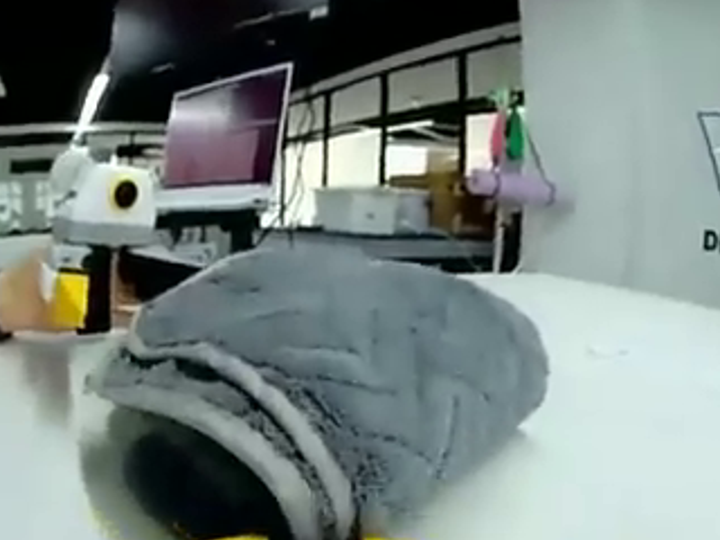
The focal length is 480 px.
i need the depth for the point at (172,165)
roughly 0.93m
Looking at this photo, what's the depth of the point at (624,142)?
roughly 2.28m
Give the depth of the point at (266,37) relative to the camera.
roughly 0.74m
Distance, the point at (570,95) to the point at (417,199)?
roughly 1.13m
